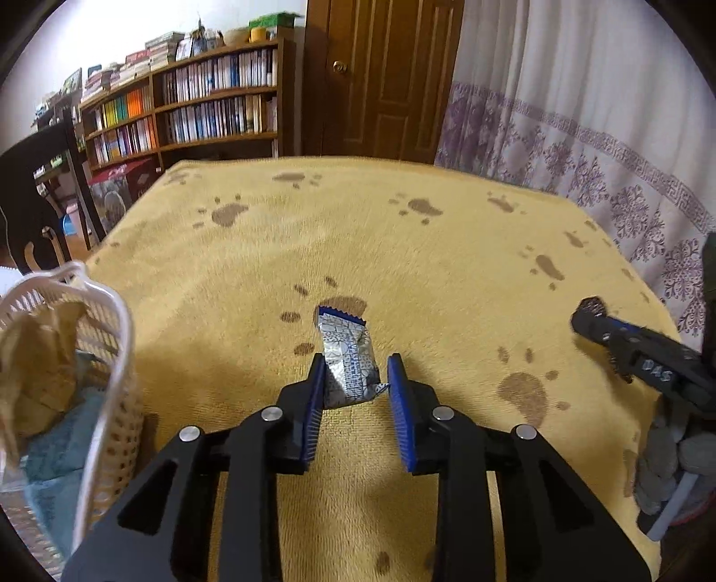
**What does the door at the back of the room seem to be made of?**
Wood

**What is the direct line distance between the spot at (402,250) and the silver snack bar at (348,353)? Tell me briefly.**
Approximately 150mm.

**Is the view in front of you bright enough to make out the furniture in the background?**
Yes, it's bright enough

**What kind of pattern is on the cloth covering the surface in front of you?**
Brown paw prints

